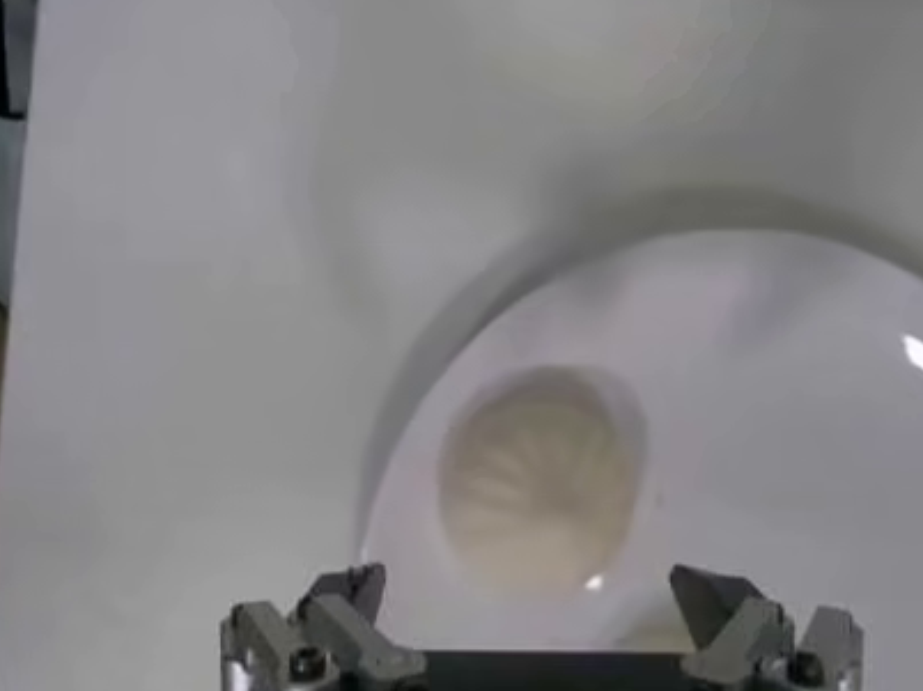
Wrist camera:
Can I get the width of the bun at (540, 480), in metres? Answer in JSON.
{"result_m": 0.087}
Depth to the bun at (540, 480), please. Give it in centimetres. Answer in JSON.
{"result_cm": 32.0}
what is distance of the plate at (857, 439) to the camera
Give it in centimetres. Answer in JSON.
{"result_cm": 33.3}
